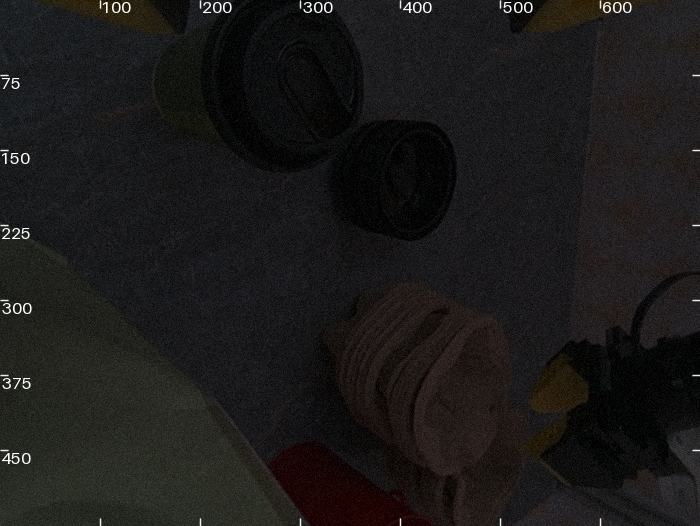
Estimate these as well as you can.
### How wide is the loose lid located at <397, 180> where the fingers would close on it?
about 97 millimeters

